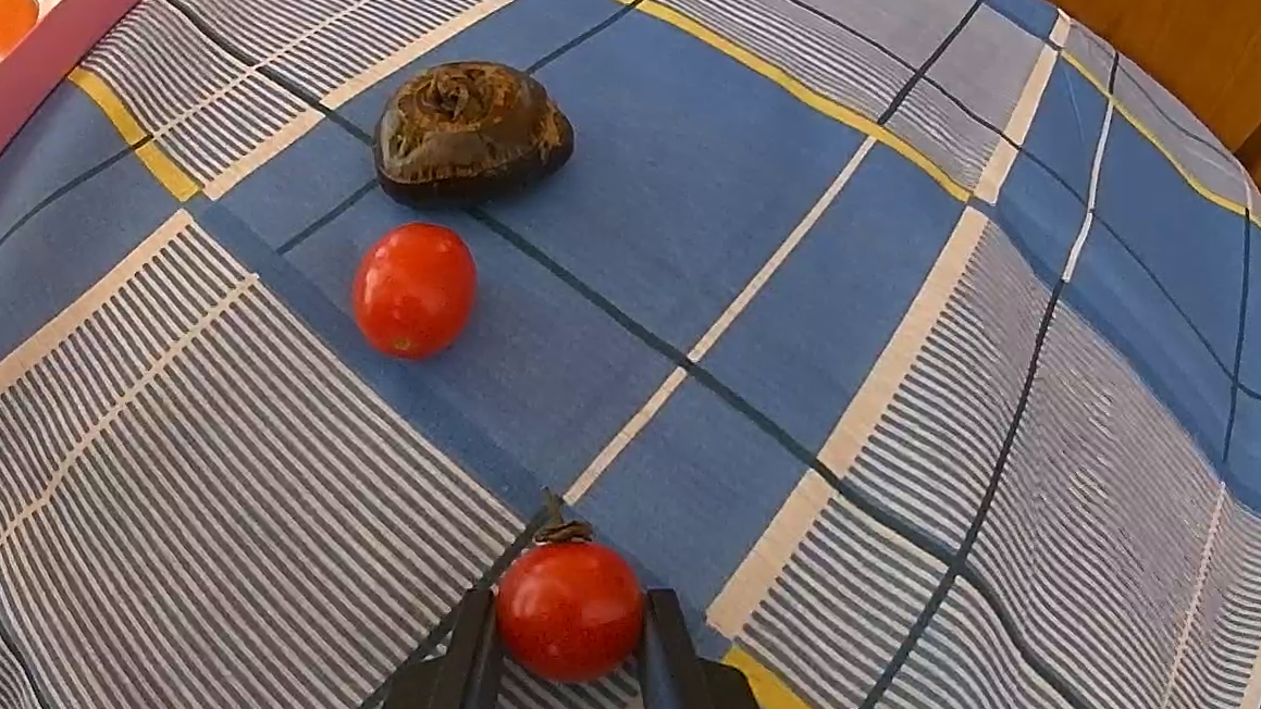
With scissors working up from the picture's bottom, which of the small red tomato near (569, 610) or the dark brown fruit near (473, 135) do they reach first?
the small red tomato
Suppose the photo is turned upside down. Does the small red tomato near (569, 610) end up nearer the bottom than the dark brown fruit near (473, 135)?
no
